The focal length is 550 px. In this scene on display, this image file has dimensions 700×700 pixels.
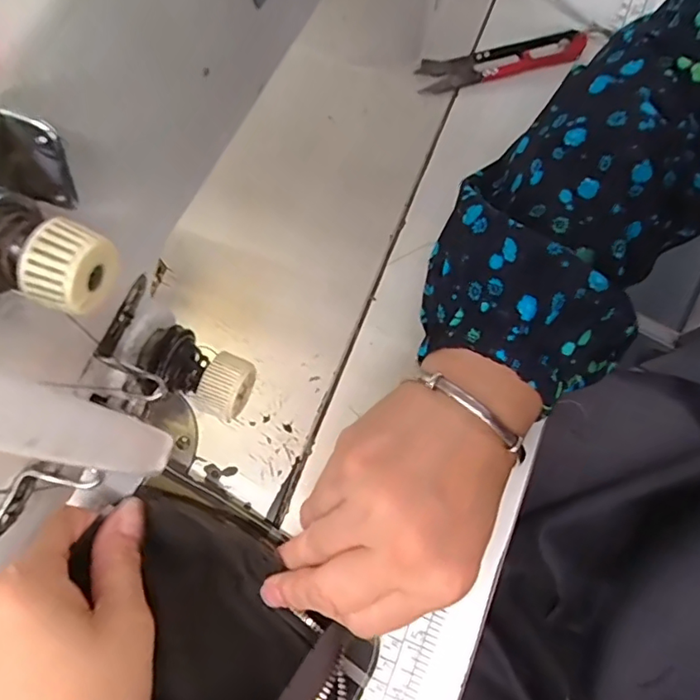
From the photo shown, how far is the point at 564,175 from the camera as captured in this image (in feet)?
0.853

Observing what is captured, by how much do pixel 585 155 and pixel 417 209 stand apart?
99 mm

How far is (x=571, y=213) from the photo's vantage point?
25.4 centimetres

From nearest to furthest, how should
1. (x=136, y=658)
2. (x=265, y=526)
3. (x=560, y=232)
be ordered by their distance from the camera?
(x=136, y=658) < (x=560, y=232) < (x=265, y=526)

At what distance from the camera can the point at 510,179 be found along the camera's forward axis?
292 mm

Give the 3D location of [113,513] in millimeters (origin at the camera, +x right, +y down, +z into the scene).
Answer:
(-114, 79, 267)

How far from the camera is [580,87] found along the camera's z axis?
0.276 meters

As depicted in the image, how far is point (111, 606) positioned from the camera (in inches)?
9.05

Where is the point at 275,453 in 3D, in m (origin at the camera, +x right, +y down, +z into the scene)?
(-0.040, 0.054, 0.292)

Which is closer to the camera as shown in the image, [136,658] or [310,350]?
[136,658]

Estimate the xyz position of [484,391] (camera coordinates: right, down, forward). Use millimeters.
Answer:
(59, 18, 243)

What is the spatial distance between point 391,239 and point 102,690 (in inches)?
9.94

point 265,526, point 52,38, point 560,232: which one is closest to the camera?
point 52,38

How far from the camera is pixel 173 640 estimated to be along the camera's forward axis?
254 millimetres

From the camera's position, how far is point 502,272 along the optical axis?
241 mm

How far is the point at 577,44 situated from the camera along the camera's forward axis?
0.343 metres

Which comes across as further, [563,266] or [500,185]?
[500,185]

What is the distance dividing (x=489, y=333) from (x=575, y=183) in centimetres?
8.5

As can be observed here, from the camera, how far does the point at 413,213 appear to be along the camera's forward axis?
327 mm

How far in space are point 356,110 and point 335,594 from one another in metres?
0.274

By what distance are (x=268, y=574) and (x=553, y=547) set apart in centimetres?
27.5

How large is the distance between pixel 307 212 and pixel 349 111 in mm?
69

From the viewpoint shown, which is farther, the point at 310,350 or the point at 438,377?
the point at 310,350
